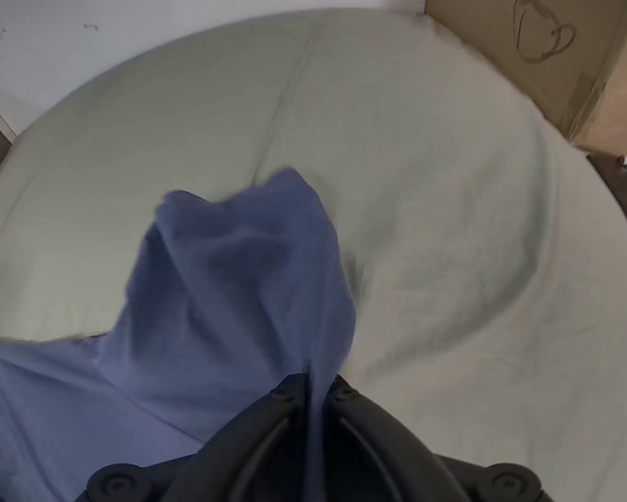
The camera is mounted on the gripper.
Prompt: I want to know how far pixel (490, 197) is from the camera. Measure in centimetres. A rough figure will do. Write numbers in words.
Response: nineteen centimetres

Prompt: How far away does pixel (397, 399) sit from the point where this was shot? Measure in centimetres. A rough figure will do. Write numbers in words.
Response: thirteen centimetres

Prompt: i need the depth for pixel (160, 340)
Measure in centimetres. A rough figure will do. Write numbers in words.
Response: fifteen centimetres

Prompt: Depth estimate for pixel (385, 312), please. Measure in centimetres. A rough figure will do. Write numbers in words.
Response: fifteen centimetres

